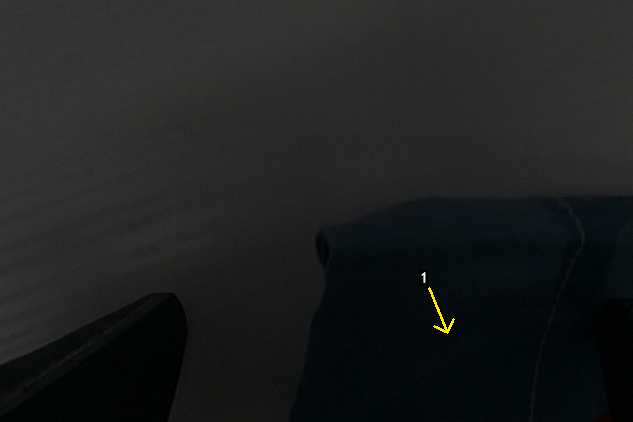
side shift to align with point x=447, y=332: right 0.4 in
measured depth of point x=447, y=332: 6.1 in
